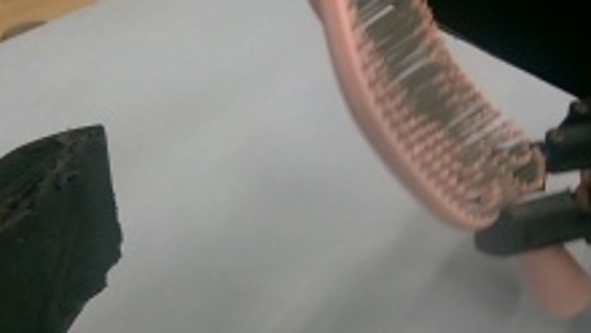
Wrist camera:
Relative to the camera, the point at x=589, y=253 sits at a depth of 14.9 in.
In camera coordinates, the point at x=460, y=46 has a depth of 20.5 in.
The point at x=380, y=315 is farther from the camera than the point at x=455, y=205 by 6.0 in.
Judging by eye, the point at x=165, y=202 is 14.5 in from the camera.
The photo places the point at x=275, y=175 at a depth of 15.5 in.
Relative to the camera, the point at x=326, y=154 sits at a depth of 16.2 in.
